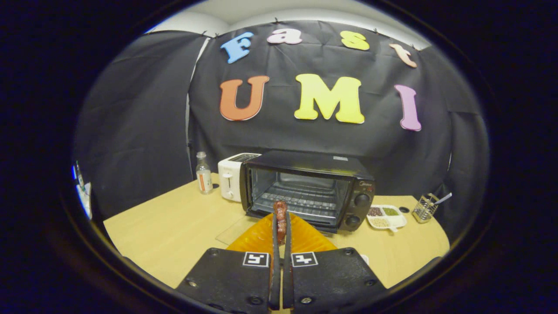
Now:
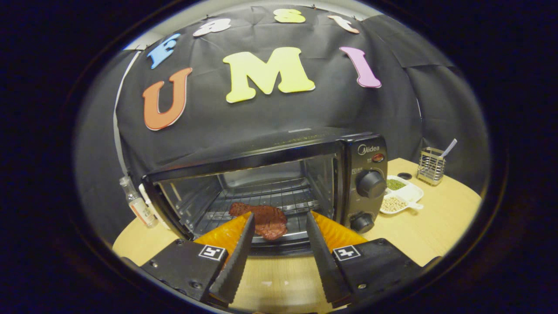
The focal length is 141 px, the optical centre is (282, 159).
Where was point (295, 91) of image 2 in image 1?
[347, 122]
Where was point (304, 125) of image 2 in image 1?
[347, 150]
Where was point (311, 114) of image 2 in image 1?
[355, 142]
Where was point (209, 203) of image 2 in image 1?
[267, 188]
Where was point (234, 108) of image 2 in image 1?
[298, 123]
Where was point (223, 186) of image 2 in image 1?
[278, 179]
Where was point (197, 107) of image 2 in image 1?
[269, 112]
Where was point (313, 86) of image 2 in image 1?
[362, 120]
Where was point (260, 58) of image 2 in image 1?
[326, 84]
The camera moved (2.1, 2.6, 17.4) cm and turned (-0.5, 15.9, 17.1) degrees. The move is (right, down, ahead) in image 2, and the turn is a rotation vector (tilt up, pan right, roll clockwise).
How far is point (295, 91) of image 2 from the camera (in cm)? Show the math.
Match in image 1: (347, 122)
Lens distortion: too large to triangulate
Estimated depth ≈ 46.5 cm
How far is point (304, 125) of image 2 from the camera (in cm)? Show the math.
Match in image 1: (347, 150)
Lens distortion: too large to triangulate
Estimated depth ≈ 48.7 cm
